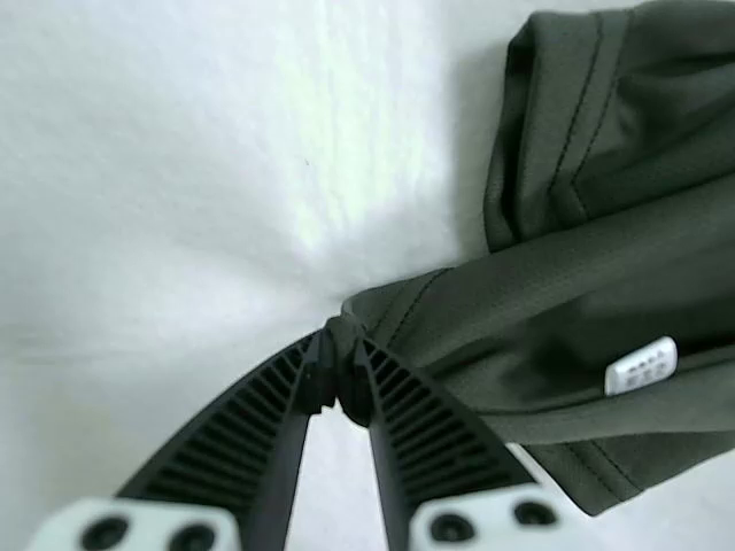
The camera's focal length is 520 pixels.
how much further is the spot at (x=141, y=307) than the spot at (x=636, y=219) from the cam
~3.1 cm
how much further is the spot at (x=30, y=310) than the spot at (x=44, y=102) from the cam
~2.3 cm
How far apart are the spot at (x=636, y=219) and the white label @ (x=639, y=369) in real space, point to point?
~4.1 cm
